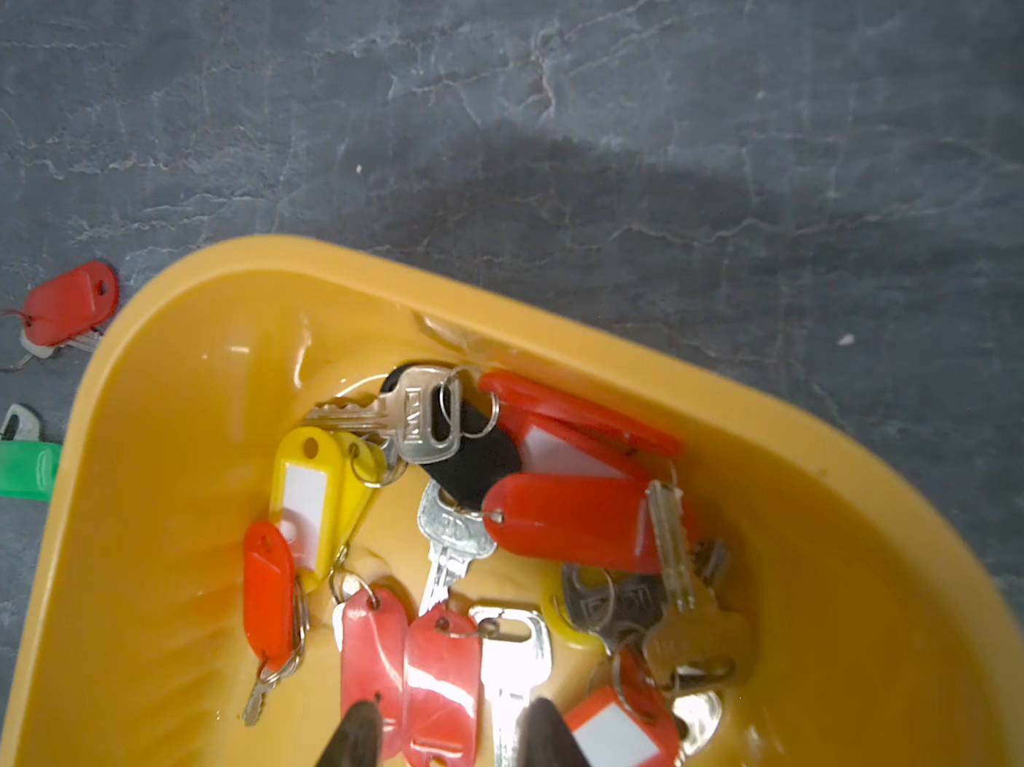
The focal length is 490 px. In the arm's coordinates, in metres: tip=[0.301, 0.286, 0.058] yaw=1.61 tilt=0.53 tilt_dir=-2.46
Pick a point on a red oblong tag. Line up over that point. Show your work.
Red oblong tag: pixel (444, 658)
Going straight down, the gripper lands at: (506, 619)
Gap right in the image ≈ -0.016 m
Gap up in the image ≈ -0.010 m
Image right, in the arm's axes = (cos(yaw), sin(yaw)) = (cos(1.61), sin(1.61)) = (-0.039, 0.999)
Image up, in the arm's axes = (-sin(yaw), cos(yaw)) = (-0.999, -0.039)
Move = gap right × image right + gap up × image up = -0.016 × (-0.039, 0.999) + (-0.010) × (-0.999, -0.039) = (0.011, -0.016) m
Goal = tip + move = (0.301, 0.286) + (0.011, -0.016) = (0.312, 0.270) m
Length of the move = √(0.011² + (-0.016)²) = 0.019 m
Lined up already (within 0.02 m)? 0.019 < 0.02, so yes
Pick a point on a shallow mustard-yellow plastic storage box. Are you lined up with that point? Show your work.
Shallow mustard-yellow plastic storage box: pixel (880, 757)
Going straight down, the gripper lands at: (506, 619)
Gap right in the image ≈ 0.069 m
Gap up in the image ≈ 0.004 m
Image right, in the arm's axes = (cos(yaw), sin(yaw)) = (cos(1.61), sin(1.61)) = (-0.039, 0.999)
Image up, in the arm's axes = (-sin(yaw), cos(yaw)) = (-0.999, -0.039)
Move = gap right × image right + gap up × image up = 0.069 × (-0.039, 0.999) + 0.004 × (-0.999, -0.039) = (-0.007, 0.069) m
Goal = tip + move = (0.301, 0.286) + (-0.007, 0.069) = (0.294, 0.355) m
Length of the move = √((-0.007)² + 0.069²) = 0.069 m
Lined up (within 0.02 m)? 0.069 ≥ 0.02, so no
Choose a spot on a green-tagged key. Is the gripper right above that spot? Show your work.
Green-tagged key: pixel (22, 464)
Going straight down, the gripper lands at: (506, 619)
Gap right in the image ≈ -0.200 m
Gap up in the image ≈ 0.033 m
Image right, in the arm's axes = (cos(yaw), sin(yaw)) = (cos(1.61), sin(1.61)) = (-0.039, 0.999)
Image up, in the arm's axes = (-sin(yaw), cos(yaw)) = (-0.999, -0.039)
Move = gap right × image right + gap up × image up = -0.200 × (-0.039, 0.999) + 0.033 × (-0.999, -0.039) = (-0.025, -0.201) m
Goal = tip + move = (0.301, 0.286) + (-0.025, -0.201) = (0.276, 0.085) m
Length of the move = √((-0.025)² + (-0.201)²) = 0.203 m
Lined up (within 0.02 m)? 0.203 ≥ 0.02, so no
